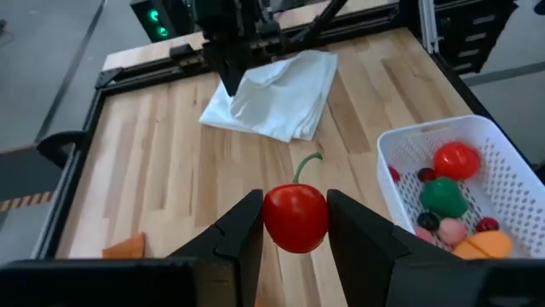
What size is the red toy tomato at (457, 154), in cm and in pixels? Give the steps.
True size: about 5.1 cm
Edges: (457, 141), (457, 179)
Apparent size = 179 - 141 = 38 px
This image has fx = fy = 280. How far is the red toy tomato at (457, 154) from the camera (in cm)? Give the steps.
Distance from the camera = focal length * true size / apparent size = 280 * 5.1 / 38 = 37.6 cm
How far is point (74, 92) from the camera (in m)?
2.290
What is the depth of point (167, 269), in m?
0.033
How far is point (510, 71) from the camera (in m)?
1.514
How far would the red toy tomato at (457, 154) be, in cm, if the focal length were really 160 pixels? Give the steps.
Distance from the camera = focal length * true size / apparent size = 160 * 5.1 / 38 = 21.5 cm
